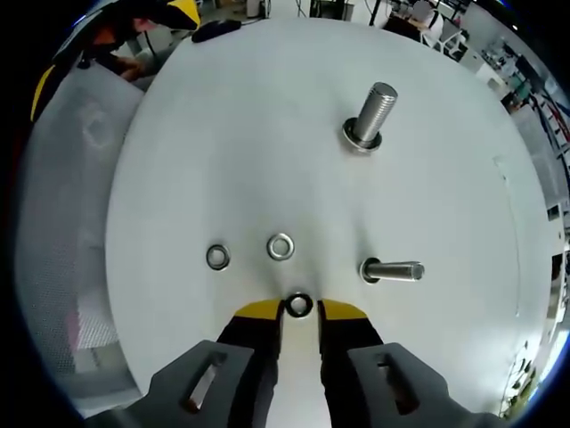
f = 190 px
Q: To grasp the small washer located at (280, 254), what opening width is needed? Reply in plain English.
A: For the small washer located at (280, 254), the width is 1.8 centimeters.
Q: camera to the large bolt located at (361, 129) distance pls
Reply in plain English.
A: From the viewpoint of this photo, the large bolt located at (361, 129) is 12.9 centimeters away.
